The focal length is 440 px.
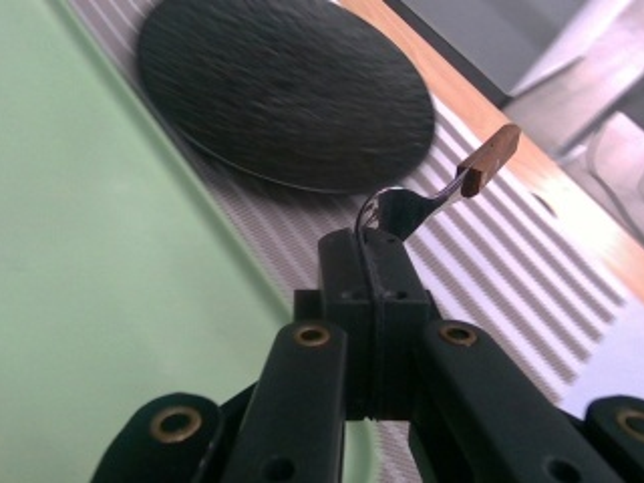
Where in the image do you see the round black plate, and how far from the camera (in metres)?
(284, 91), 0.295 metres

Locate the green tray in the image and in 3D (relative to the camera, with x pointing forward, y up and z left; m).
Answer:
[13,252], at (0.188, -0.005, 0.135)

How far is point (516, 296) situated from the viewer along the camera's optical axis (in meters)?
0.277

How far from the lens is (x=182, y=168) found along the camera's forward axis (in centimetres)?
22.9

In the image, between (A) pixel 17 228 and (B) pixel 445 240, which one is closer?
(A) pixel 17 228

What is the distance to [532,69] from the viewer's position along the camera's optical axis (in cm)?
151.5

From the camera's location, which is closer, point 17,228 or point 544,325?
point 17,228

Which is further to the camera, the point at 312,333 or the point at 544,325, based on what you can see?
the point at 544,325

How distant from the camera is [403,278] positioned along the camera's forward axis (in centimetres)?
9.2

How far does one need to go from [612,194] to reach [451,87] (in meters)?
1.464

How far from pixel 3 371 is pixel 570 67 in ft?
7.625

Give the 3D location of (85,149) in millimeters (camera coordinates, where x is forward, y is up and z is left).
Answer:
(227, 48, 124)

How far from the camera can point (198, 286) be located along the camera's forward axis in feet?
0.678

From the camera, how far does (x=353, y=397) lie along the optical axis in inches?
3.24

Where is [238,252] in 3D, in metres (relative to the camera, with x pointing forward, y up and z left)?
(0.218, -0.006, 0.042)

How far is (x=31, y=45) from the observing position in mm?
252

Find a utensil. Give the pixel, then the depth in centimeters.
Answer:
[469,172], 17.7 centimeters

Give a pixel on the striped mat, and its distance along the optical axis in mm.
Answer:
(506, 276), 284 mm

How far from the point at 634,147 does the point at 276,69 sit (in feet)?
6.461

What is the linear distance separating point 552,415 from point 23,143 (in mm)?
252

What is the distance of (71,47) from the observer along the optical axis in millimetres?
261
